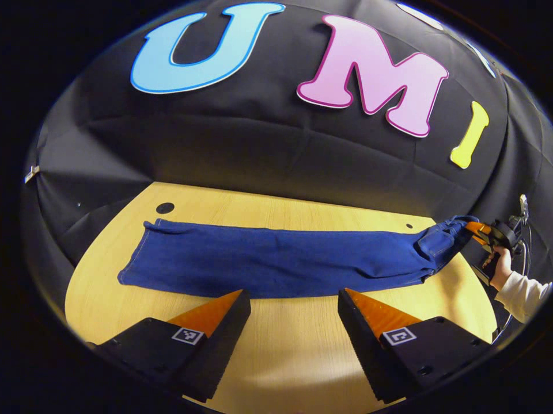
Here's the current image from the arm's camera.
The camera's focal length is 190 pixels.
Guess how far the jeans at pixel (279,260) is from the lens. Tell me briefly.
35.7 cm from the camera.
Distance, the jeans at pixel (279,260) to the surface at (264,177)? Tell me briefly.
Straight line: 25.8 cm.
Tell me how far into the scene the surface at (224,242) sits, measured from the camera. Answer in a sentence.
That's 38.2 cm.
